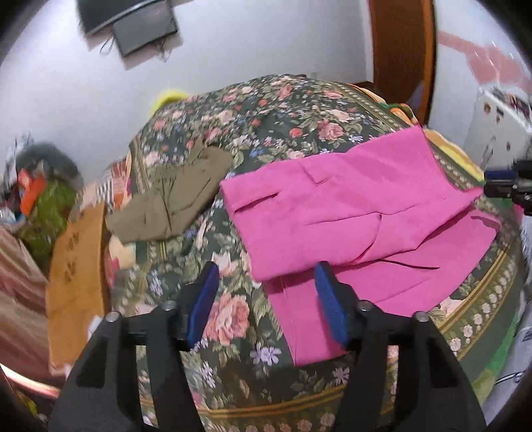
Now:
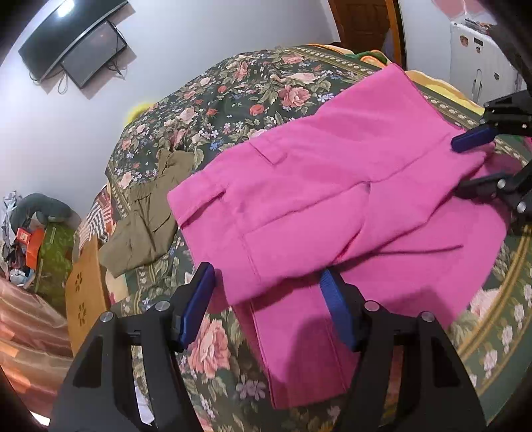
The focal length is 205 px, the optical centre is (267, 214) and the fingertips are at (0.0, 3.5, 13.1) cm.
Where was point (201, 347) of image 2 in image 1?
[218, 318]
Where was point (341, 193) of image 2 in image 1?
[362, 216]
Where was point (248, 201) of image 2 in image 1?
[295, 205]
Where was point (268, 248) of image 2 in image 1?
[309, 242]
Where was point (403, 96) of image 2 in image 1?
[419, 155]
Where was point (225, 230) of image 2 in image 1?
[275, 222]
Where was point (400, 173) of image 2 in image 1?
[403, 213]
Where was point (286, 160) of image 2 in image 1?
[326, 182]
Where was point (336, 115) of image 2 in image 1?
[366, 157]
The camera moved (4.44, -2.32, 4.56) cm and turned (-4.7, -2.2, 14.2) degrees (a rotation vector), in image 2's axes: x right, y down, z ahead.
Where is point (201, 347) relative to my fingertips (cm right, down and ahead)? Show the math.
Match in image 1: (218, 318)
Lens distortion: too large to triangulate
Estimated depth ≈ 15.4 cm
Right of the camera ≈ -6.1 cm
Down from the camera ≈ 12.4 cm
Offset = (right, down, depth) − fingertips = (-6.1, 12.4, 15.4) − (0.0, 3.5, 13.1) = (-6.1, 8.9, 2.3) cm
If I closed now, would that point be between the fingertips? no
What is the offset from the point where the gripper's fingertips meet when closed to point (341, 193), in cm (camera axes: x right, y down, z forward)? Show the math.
Match in image 1: (362, 216)
Lens distortion: too large to triangulate
Estimated depth ≈ 14.0 cm
Right of the camera ≈ 5.4 cm
Down from the camera ≈ -1.5 cm
Offset = (right, down, depth) − fingertips = (5.4, -1.5, 14.0) − (0.0, 3.5, 13.1) = (5.4, -5.0, 0.9) cm
If I closed now, would that point be between the fingertips? no
